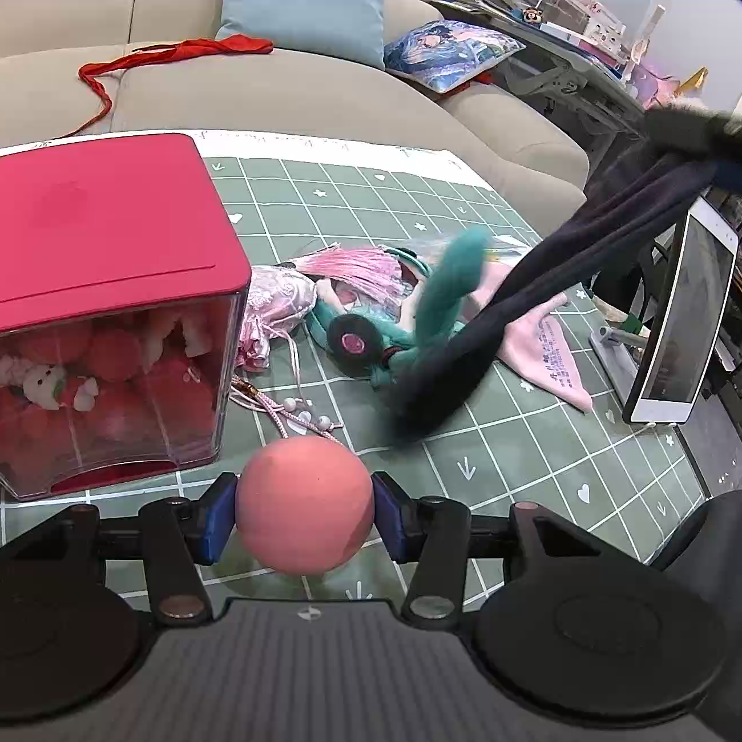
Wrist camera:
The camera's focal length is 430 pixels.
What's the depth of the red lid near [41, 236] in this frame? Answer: Approx. 11.0 cm
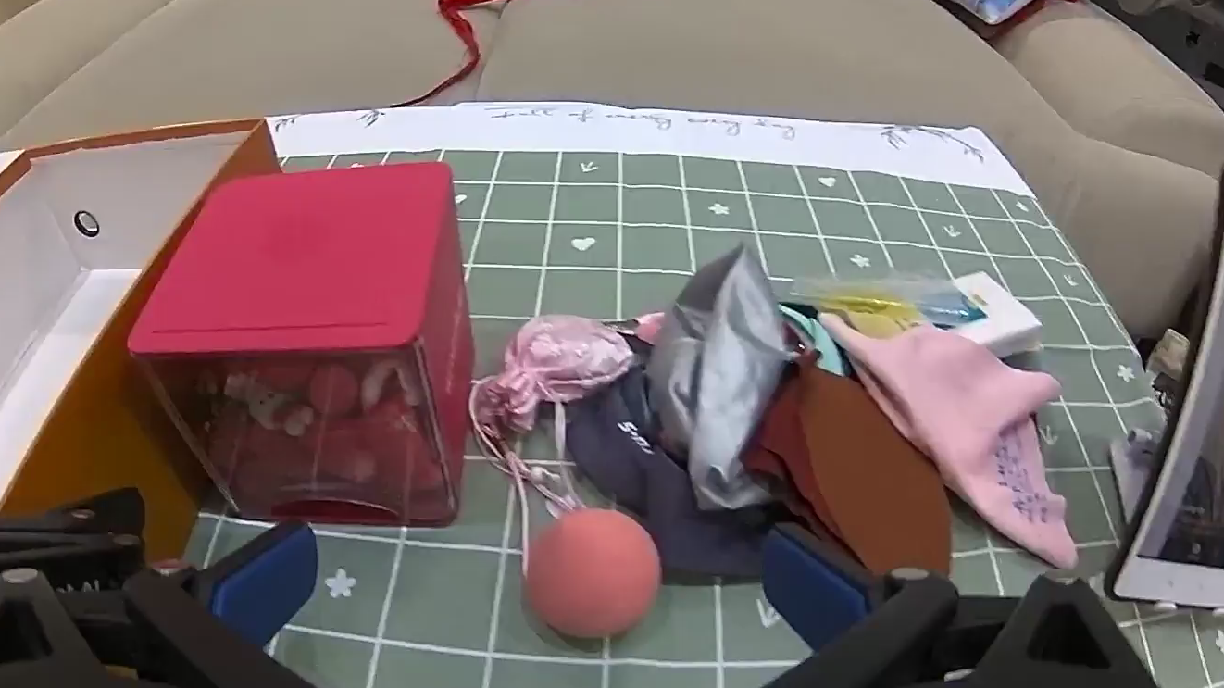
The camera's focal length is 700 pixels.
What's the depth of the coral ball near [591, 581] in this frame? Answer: Approx. 24.0 cm
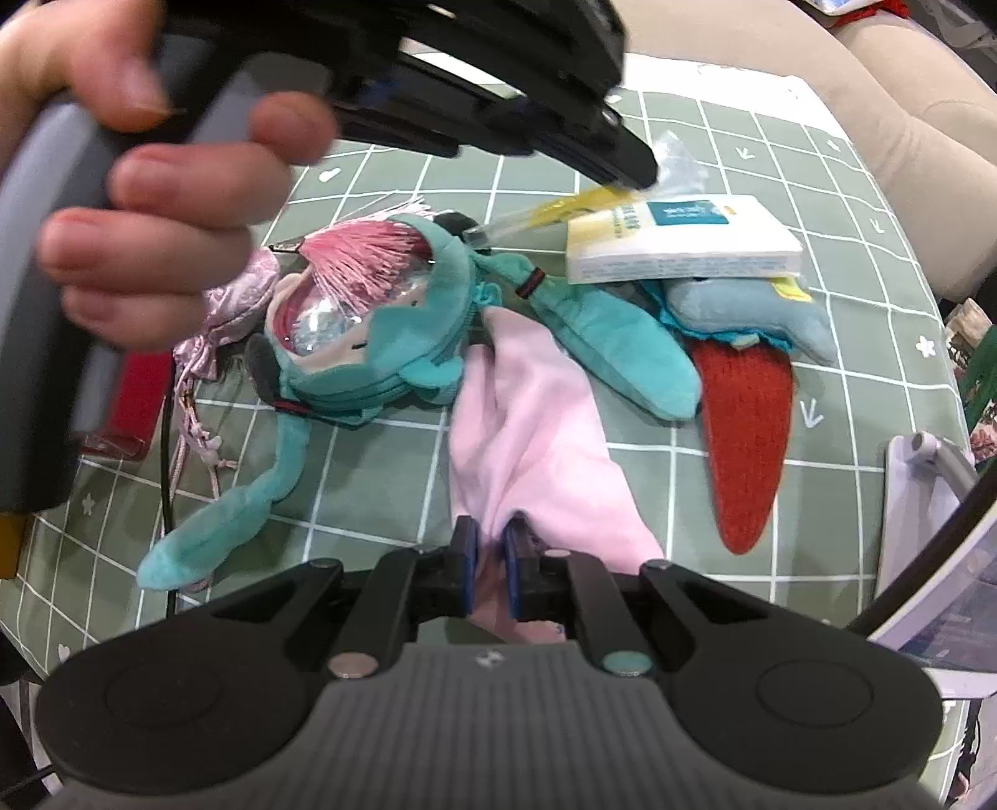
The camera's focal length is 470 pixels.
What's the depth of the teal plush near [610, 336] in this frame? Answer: Approx. 17.6 cm
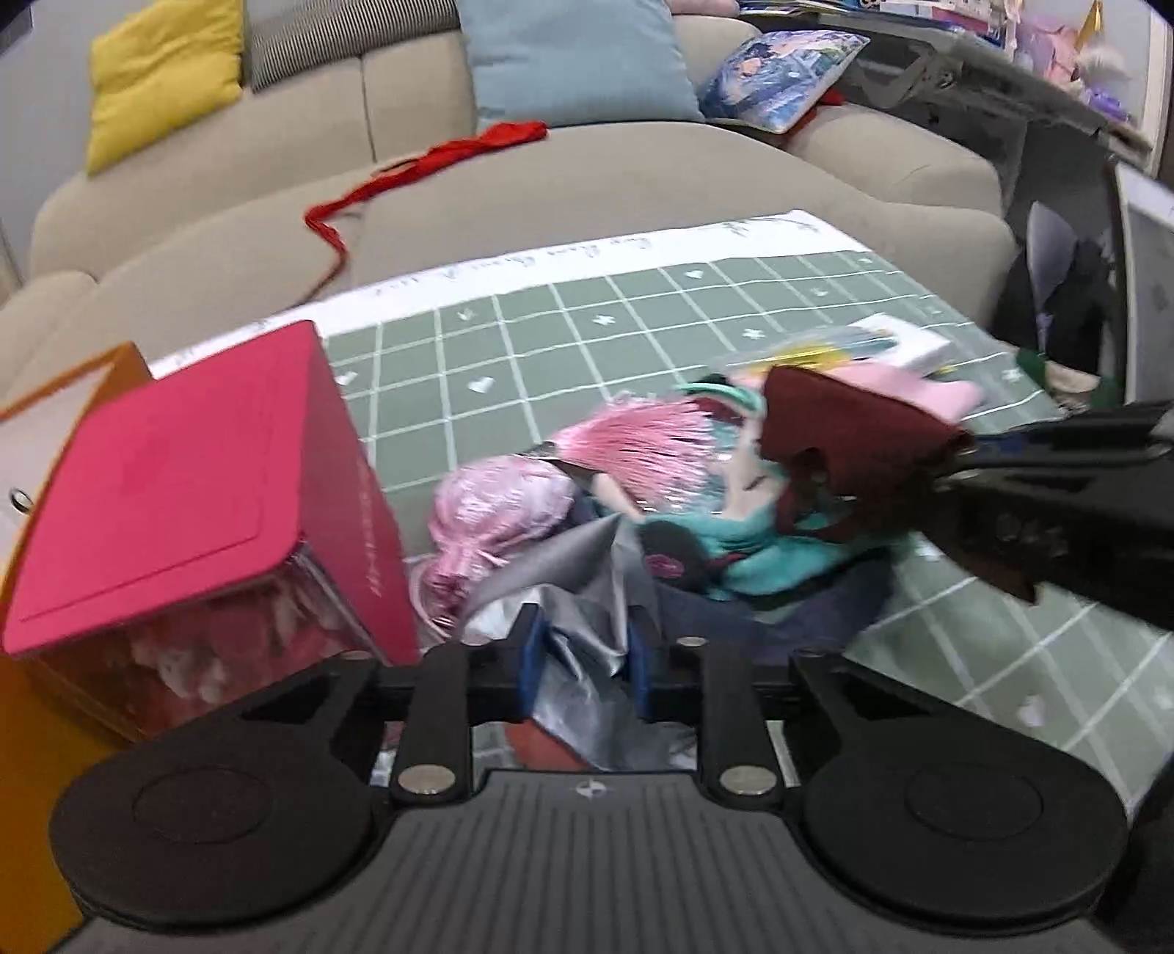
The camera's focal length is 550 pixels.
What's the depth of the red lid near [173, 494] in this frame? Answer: Approx. 11.6 cm
